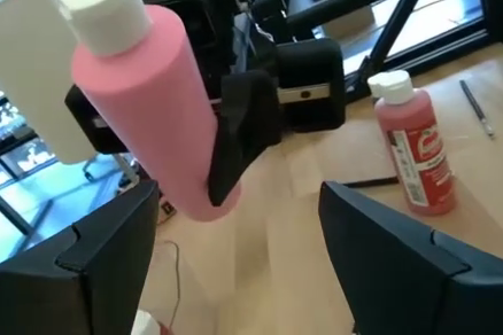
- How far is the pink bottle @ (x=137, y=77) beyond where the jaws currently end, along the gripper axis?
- Approximately 0.035 meters
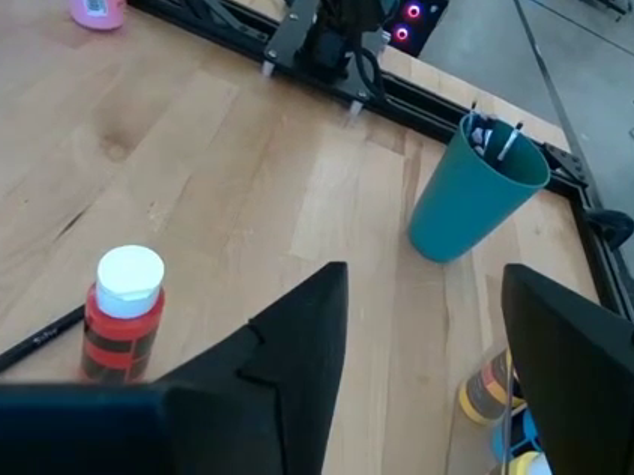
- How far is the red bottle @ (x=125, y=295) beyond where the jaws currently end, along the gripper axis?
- Approximately 0.087 meters
